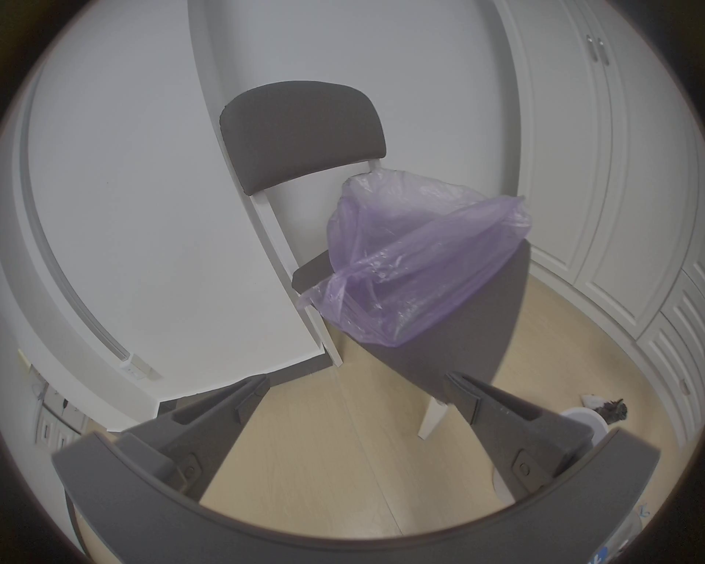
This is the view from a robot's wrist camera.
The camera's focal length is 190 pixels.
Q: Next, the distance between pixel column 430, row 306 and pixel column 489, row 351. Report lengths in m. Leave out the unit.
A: 0.087
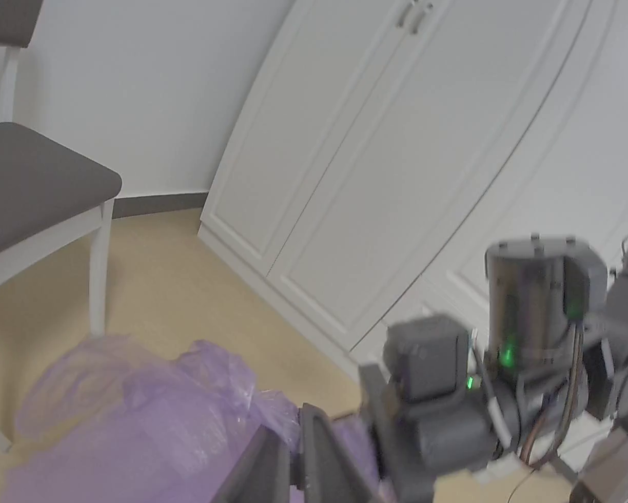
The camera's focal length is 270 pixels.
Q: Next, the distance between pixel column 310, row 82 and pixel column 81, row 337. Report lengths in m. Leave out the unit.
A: 0.955
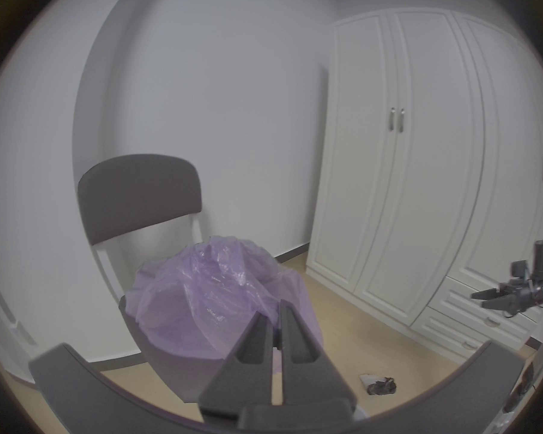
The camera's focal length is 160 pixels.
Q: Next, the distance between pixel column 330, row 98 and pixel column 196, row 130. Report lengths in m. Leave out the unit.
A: 0.724
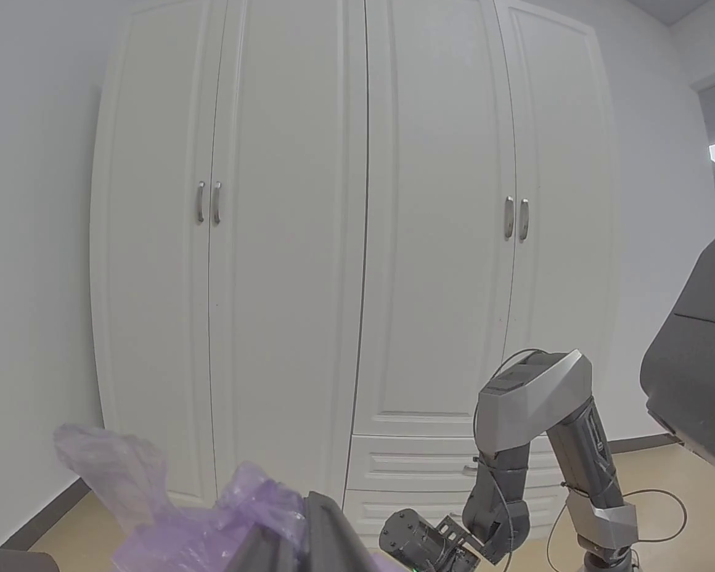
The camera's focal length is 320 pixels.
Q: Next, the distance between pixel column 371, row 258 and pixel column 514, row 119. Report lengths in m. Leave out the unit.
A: 0.570
